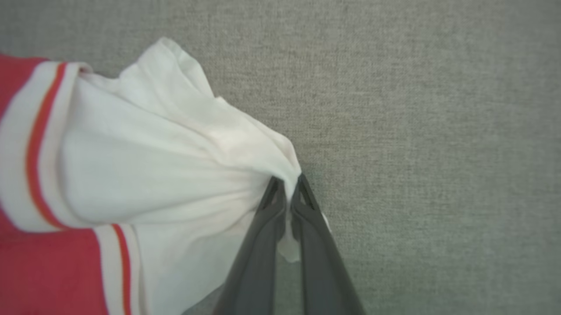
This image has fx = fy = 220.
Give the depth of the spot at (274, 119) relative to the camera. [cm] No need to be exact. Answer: 9
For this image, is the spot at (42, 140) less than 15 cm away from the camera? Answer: yes
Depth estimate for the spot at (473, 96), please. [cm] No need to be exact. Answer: 10
